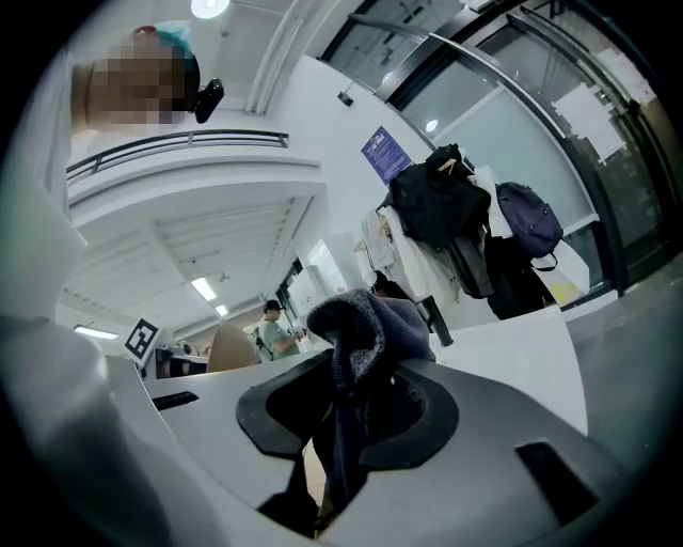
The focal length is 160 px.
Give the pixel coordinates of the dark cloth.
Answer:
(368, 322)

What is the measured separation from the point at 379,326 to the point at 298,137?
9.099 ft

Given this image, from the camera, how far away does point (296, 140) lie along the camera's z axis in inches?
76.06

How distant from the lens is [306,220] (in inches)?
89.13

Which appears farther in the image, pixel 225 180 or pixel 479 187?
pixel 225 180

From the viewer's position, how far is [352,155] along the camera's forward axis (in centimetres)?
138.1

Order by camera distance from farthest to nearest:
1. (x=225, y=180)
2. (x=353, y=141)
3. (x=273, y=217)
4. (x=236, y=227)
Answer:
(x=273, y=217) > (x=236, y=227) > (x=353, y=141) > (x=225, y=180)

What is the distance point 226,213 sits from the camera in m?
1.699

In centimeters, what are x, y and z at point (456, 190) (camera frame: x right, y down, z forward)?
(48.8, -37.1, 61.5)

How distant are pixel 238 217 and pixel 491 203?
256.6 cm

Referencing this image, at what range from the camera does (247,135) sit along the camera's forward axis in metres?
1.653

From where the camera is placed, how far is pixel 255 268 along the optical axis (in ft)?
11.348

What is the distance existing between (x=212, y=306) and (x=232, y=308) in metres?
0.671

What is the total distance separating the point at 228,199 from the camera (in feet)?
4.213

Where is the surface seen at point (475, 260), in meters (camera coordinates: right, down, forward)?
(0.622, -0.057, 0.680)

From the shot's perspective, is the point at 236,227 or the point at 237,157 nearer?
the point at 237,157

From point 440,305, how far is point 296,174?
1839 mm

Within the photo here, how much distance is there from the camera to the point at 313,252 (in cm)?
171.8
